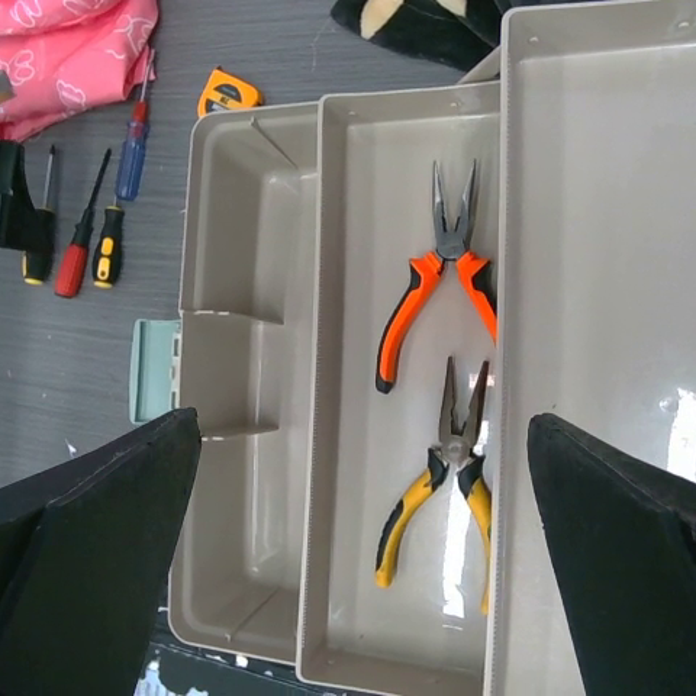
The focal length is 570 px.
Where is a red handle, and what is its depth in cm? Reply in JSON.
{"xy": [73, 268], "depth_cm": 60.5}
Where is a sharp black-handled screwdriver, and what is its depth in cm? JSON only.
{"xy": [108, 254], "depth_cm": 58.8}
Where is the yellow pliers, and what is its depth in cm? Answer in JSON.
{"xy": [453, 450], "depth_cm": 37.1}
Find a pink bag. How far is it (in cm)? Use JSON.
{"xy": [73, 57], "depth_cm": 57.9}
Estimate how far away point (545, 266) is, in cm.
30.4
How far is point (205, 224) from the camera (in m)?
0.481
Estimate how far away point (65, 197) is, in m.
0.631
